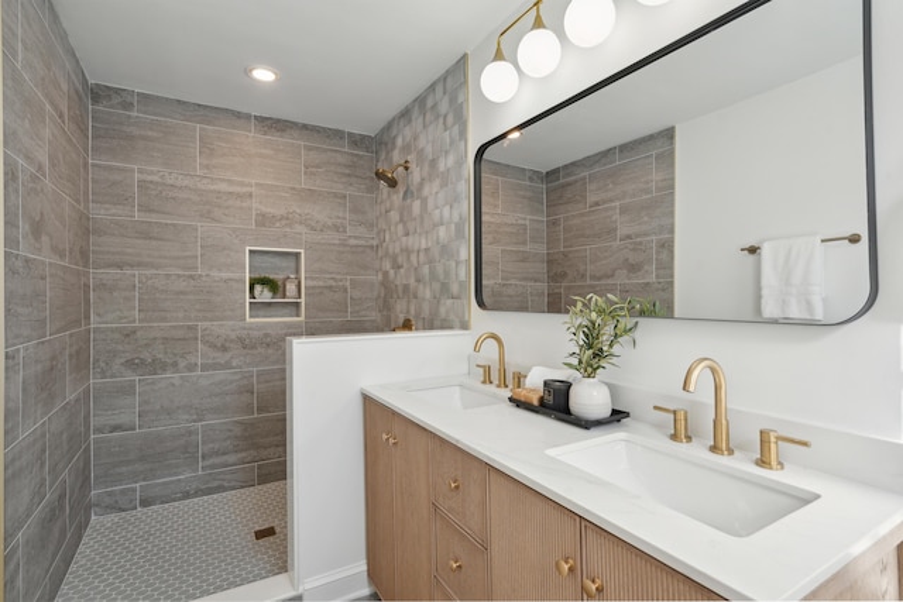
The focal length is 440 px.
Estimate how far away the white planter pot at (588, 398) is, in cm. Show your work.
Endpoints: (568, 400), (611, 400)
True span ≈ 12.7 cm
Apparent span = 611 − 568 = 43 px
Distance = focal length × true span / apparent span = 440 × 12.7 / 43 = 130.0 cm
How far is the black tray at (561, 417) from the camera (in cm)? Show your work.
Endpoints: (509, 401), (629, 415)
True span ≈ 35.8 cm
Apparent span = √((629 − 509)² + (415 − 401)²) = 121 px
Distance = focal length × true span / apparent span = 440 × 35.8 / 121 = 130.2 cm
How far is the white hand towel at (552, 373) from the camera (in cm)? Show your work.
Endpoints: (527, 372), (578, 377)
True span ≈ 18.4 cm
Apparent span = √((578 − 527)² + (377 − 372)²) = 51 px
Distance = focal length × true span / apparent span = 440 × 18.4 / 51 = 158.7 cm
